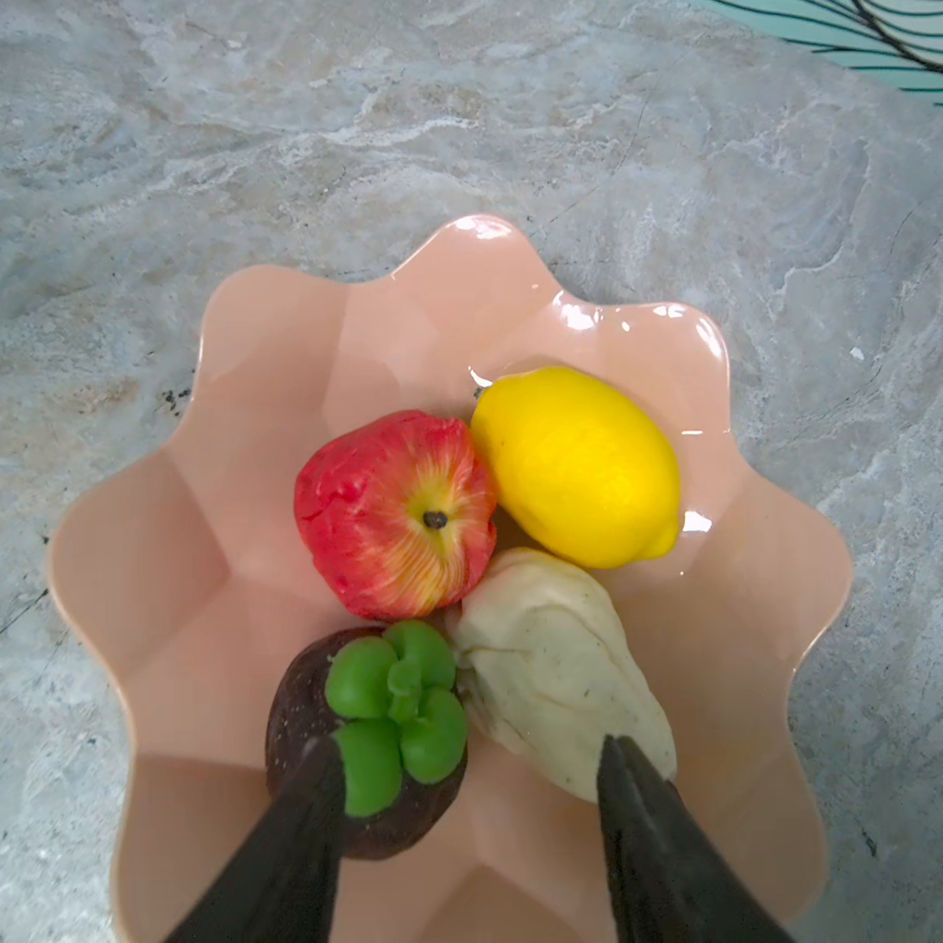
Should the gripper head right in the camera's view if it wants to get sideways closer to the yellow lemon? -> yes
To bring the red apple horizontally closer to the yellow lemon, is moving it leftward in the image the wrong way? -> yes
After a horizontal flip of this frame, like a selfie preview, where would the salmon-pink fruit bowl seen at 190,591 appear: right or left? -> right
